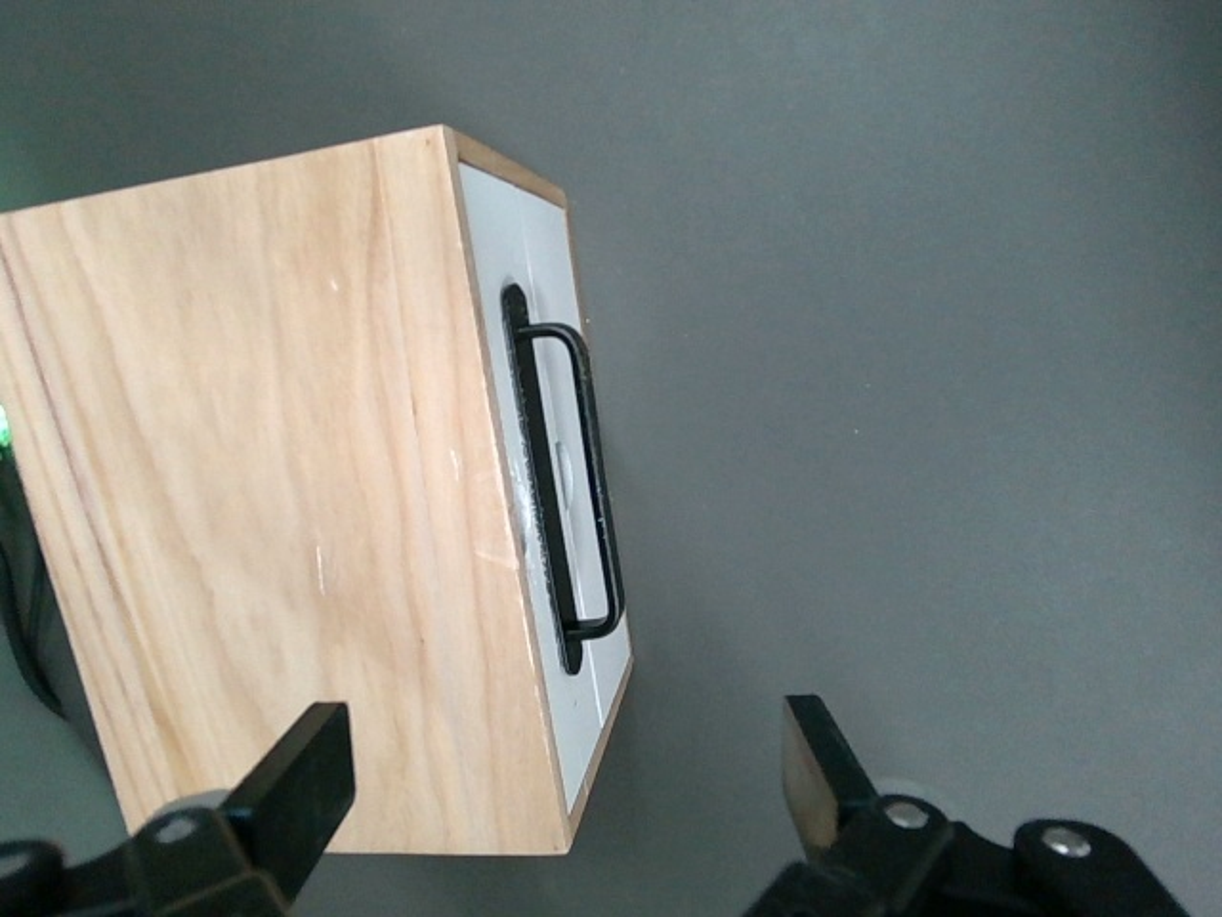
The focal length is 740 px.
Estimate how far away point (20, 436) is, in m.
0.365
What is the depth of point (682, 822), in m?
0.593
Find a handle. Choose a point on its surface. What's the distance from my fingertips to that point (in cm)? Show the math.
Where the fingertips would meet: pixel (570, 746), depth: about 16.4 cm
Handle: pixel (575, 631), depth: about 39.0 cm
Forward = object depth - fingertip depth = 39.0 - 16.4 = 22.6 cm
Right of the fingertips: about -1.1 cm
Down from the fingertips: about 2.5 cm
Total distance = sqrt(forward^2 + right^2 + down^2) = sqrt(22.6^2 + (-1.1)^2 + 2.5^2) = 22.8 cm
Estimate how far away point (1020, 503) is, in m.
0.495
